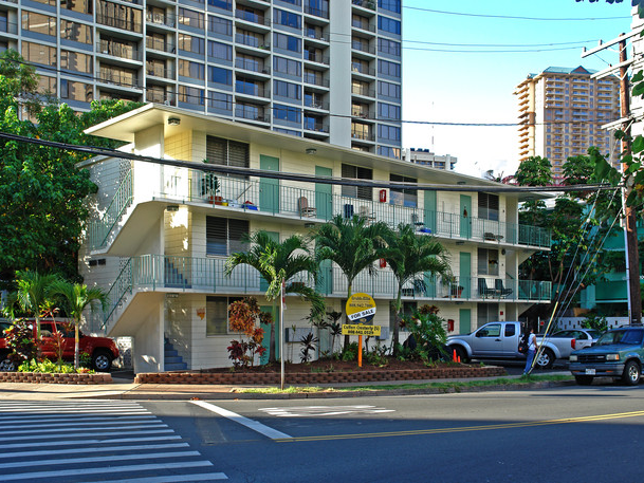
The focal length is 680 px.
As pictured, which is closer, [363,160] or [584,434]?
[584,434]

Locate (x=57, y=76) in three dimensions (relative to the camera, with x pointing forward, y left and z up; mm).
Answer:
(52326, 20492, 12788)

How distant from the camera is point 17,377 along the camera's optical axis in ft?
63.6

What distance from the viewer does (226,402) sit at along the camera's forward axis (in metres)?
16.1

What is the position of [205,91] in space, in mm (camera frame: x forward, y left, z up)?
(60257, 10358, 13370)

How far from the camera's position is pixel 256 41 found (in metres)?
63.6

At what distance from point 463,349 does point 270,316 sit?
34.7 ft

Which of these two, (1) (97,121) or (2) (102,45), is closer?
(1) (97,121)

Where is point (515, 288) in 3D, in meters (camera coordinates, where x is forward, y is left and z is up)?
(34.56, -9.83, -2.36)

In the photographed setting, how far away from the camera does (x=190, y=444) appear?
32.3 ft

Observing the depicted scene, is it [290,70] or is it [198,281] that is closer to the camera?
[198,281]

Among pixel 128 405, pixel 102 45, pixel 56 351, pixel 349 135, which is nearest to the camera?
pixel 128 405

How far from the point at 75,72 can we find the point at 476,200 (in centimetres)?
3528

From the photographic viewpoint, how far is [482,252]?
34.5 meters

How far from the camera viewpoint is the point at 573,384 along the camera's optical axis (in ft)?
70.6

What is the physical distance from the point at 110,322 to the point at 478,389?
12077mm

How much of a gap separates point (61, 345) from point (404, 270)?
1114 centimetres

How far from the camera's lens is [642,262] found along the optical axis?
45.5 metres

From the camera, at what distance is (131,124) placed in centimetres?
2319

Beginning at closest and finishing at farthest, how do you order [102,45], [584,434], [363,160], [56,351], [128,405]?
[584,434] → [128,405] → [56,351] → [363,160] → [102,45]

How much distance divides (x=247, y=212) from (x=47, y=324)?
7.84 m

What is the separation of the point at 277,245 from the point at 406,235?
16.4 feet

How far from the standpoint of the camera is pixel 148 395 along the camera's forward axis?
16.6 metres
